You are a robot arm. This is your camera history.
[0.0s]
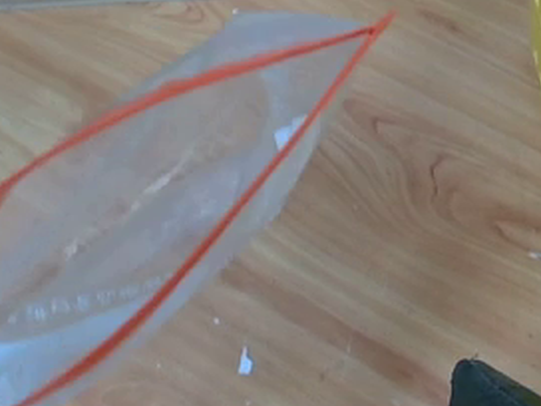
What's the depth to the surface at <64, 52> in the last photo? 48.4 cm
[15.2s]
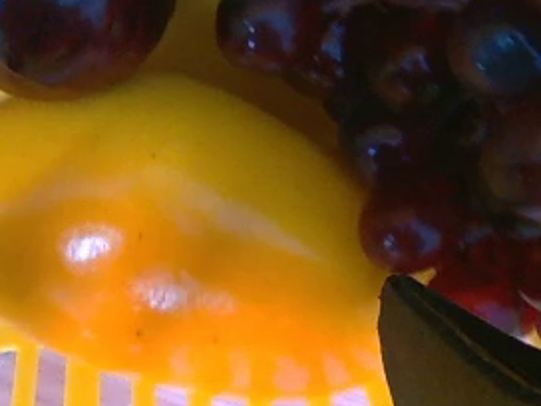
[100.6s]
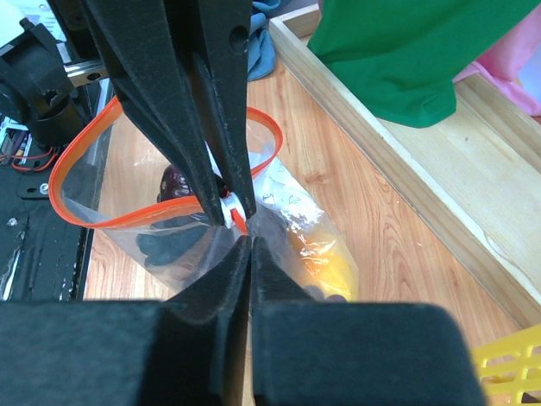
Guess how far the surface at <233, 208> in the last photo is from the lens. 15.2 cm
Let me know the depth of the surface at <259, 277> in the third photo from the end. 41.7 cm
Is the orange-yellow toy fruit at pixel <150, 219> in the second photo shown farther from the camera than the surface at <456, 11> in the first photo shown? nope
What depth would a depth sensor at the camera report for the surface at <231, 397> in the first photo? 40.1 cm
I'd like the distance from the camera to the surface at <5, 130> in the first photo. 47.7 cm
